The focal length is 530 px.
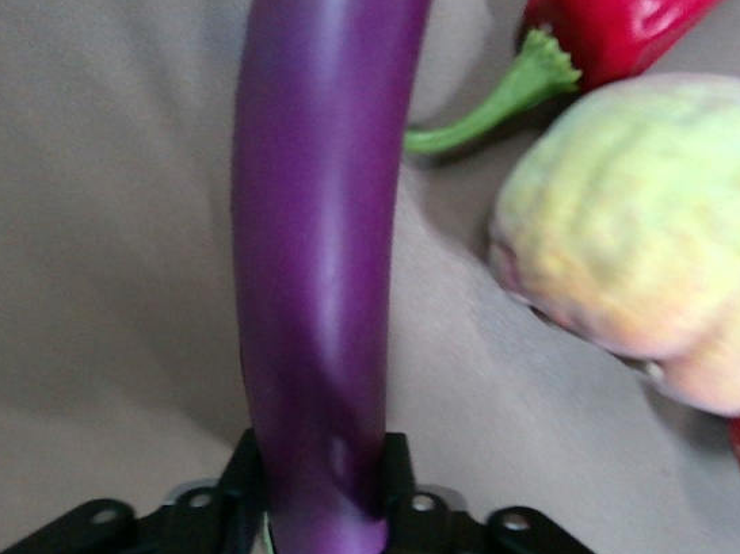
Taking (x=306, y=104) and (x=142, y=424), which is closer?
(x=306, y=104)

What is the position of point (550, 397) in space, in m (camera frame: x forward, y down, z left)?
(0.171, 0.039, -0.059)

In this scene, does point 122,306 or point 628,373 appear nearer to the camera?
point 122,306

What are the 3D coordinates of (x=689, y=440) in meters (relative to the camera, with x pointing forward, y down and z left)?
(0.182, 0.057, -0.111)

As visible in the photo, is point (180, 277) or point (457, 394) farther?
point (457, 394)

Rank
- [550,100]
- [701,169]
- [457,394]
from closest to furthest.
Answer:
[701,169] → [550,100] → [457,394]

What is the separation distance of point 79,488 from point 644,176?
0.176 meters

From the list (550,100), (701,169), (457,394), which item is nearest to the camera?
(701,169)

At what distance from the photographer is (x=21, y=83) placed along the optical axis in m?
0.130

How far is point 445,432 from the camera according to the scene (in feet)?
0.558

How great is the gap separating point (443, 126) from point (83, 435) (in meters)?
0.140

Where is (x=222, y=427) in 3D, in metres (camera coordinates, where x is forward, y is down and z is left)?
(0.160, 0.047, 0.045)

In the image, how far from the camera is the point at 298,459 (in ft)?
0.405

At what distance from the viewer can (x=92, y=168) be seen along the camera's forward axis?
13.7 centimetres

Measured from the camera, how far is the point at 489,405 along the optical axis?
169 mm

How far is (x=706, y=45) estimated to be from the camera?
0.148 meters

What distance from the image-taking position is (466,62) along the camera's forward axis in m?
0.141

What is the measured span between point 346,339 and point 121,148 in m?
0.080

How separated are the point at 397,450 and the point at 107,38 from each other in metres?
0.131

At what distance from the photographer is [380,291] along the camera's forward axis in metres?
0.117

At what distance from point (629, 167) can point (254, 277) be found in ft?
0.253

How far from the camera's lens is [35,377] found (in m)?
0.149

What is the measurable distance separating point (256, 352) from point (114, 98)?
0.252 feet
